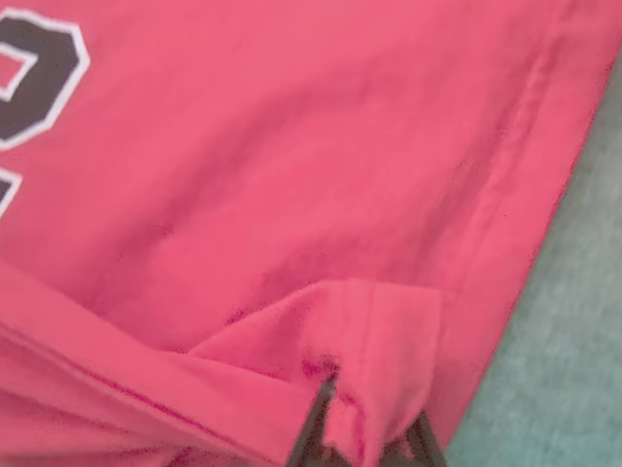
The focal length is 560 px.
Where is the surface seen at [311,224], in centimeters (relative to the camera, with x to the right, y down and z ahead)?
(0.0, -0.2, 13.3)

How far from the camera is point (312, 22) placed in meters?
0.159

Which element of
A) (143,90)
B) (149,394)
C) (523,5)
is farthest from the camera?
(143,90)

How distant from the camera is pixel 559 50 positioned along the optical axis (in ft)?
0.451

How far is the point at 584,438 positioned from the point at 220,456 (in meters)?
0.079

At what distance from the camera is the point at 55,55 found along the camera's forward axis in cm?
18.2

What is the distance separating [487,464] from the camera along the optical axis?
11.0cm

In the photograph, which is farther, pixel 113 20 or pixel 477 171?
pixel 113 20

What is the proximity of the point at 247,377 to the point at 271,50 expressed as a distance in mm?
87

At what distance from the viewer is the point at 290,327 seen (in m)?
0.119

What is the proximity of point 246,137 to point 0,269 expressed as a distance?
66 millimetres

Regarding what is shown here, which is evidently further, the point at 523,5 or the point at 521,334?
the point at 523,5

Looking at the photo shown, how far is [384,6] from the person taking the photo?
15.3cm

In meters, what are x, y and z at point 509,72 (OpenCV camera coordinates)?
(0.047, -0.037, 0.138)

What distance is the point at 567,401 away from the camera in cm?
11.1

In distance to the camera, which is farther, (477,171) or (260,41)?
(260,41)

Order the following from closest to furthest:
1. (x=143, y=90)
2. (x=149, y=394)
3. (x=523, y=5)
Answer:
(x=149, y=394) < (x=523, y=5) < (x=143, y=90)

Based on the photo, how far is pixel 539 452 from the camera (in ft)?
0.357

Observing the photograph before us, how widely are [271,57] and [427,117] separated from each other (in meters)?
0.045

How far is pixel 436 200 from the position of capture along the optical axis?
5.08 inches

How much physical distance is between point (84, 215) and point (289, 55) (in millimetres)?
66

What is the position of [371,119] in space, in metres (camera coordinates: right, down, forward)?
(0.015, -0.027, 0.141)

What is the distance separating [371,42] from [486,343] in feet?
0.259
